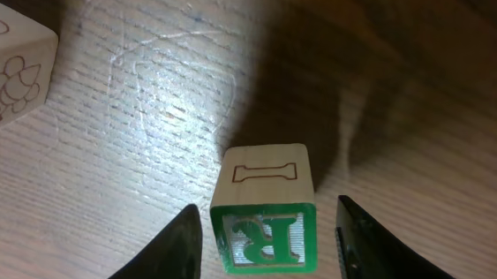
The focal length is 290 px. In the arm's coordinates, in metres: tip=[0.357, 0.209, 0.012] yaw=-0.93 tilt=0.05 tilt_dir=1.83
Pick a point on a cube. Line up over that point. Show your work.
Cube: pixel (261, 206)
Spot straight below the gripper: (259, 224)
Error right in the picture ≈ 0.001 m
Error up in the picture ≈ 0.017 m
Picture right, in the arm's axes = (cos(yaw), sin(yaw)) = (cos(-0.93), sin(-0.93)) = (0.598, -0.802)
Picture up, in the arm's axes = (-sin(yaw), cos(yaw)) = (0.802, 0.598)
Move = error right × picture right + error up × picture up = 0.001 × (0.598, -0.802) + 0.017 × (0.802, 0.598) = (0.014, 0.009) m
Target = tip + move = (0.357, 0.209) + (0.014, 0.009) = (0.371, 0.218) m
Distance to move = √(0.014² + 0.009²) = 0.017 m
Lined up already (within 0.02 m)? 0.017 < 0.02, so yes
